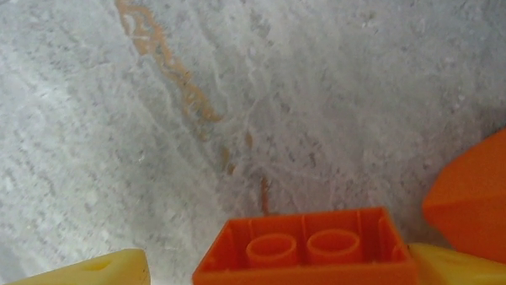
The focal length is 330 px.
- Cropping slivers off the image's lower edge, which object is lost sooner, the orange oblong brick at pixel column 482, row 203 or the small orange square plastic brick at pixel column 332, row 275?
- the small orange square plastic brick
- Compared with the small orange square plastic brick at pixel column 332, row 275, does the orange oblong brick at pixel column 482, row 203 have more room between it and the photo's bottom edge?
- yes
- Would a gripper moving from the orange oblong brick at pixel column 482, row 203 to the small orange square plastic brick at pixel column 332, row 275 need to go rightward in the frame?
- no
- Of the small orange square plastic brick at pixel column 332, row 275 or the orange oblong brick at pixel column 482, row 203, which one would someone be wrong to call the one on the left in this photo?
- the orange oblong brick
